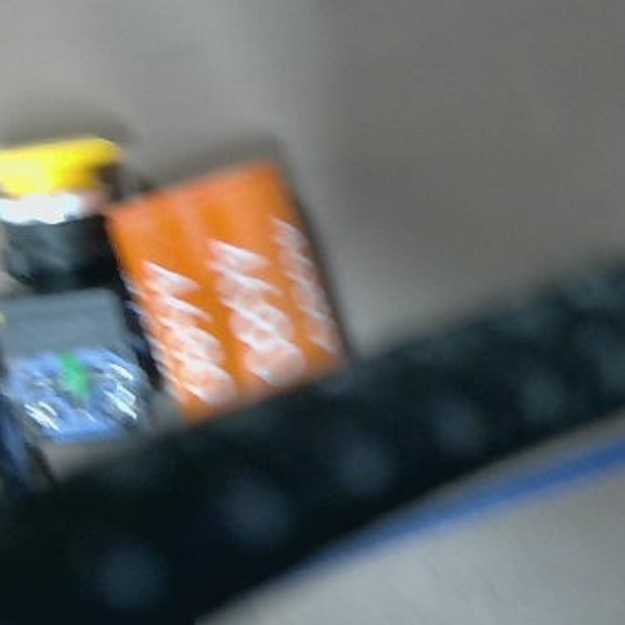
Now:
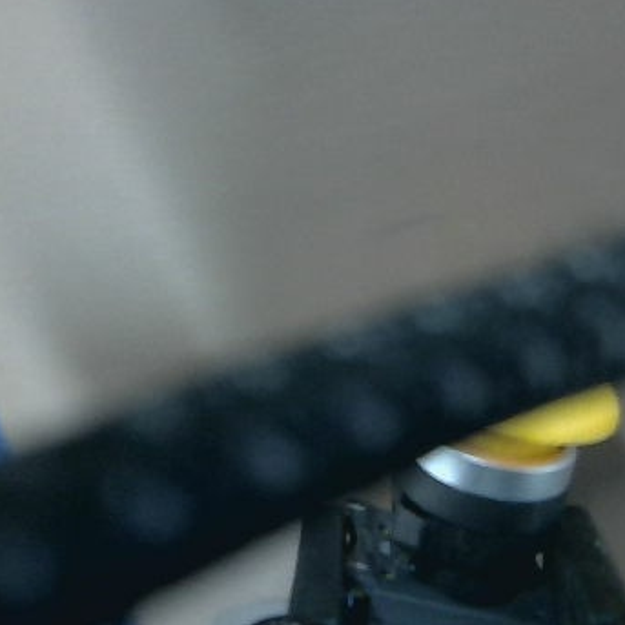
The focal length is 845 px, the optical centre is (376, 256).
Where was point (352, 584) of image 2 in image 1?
moved
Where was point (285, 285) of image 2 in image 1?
[80, 93]
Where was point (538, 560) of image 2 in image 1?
moved
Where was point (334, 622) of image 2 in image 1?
on the gripper
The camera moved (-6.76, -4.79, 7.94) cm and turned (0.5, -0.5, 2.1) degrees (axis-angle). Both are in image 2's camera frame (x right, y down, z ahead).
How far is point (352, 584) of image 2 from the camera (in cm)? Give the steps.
In image 1: it moved, so can't triangulate
Depth ≈ 14.1 cm
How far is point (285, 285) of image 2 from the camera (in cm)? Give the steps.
In image 1: (80, 93)
Lens distortion: small
Without the rotation = (80, 93) rotated by (-0.5, 0.5, -2.1) degrees = (83, 112)
Disparity in x = 83 - 285 = -202 px
Pixels from centre = 83 - 376 = -293 px
Depth = (focal length × move right - pixels from centre × move ahead) / disparity = (845 × (-6.76) - (-293) × 7.94) / (-202) = (-5712.2 - (-2326.42)) / (-202) = -3385.78 / (-202) = 16.8 cm
